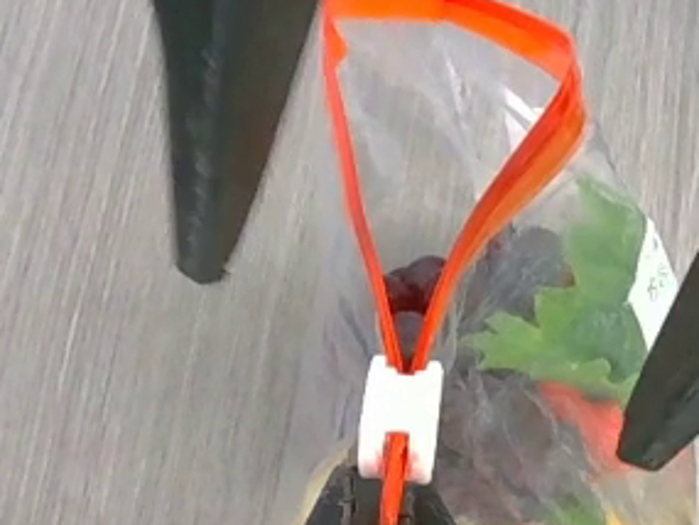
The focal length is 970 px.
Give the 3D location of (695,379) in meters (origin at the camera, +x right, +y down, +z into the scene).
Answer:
(0.045, 0.015, 0.121)

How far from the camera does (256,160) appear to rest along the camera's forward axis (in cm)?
14.1

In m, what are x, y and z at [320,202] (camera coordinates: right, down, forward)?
(-0.012, -0.026, 0.434)

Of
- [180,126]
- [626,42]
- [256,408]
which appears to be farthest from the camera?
[626,42]

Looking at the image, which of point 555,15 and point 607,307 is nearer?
point 607,307

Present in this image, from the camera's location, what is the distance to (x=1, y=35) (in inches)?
18.79

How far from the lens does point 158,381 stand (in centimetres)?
41.0

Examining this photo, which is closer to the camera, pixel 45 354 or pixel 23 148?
pixel 45 354

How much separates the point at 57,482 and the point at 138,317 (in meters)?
0.077

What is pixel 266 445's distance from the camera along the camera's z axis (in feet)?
1.300

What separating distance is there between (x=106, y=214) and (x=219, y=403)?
102 mm

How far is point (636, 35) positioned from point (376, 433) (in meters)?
0.380

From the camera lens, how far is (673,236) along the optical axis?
0.418 m

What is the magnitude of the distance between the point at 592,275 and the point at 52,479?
0.262 metres

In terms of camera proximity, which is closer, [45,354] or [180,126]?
[180,126]

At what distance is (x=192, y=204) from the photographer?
0.432 feet

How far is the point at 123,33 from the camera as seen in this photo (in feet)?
1.553

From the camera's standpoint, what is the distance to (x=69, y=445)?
40.2 centimetres

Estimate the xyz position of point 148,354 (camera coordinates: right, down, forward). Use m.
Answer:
(-0.085, 0.040, 0.414)

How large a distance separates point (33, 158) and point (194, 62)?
1.179 feet

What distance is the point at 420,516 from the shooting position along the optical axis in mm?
117

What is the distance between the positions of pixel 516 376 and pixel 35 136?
308 millimetres

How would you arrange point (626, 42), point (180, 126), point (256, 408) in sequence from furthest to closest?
point (626, 42), point (256, 408), point (180, 126)
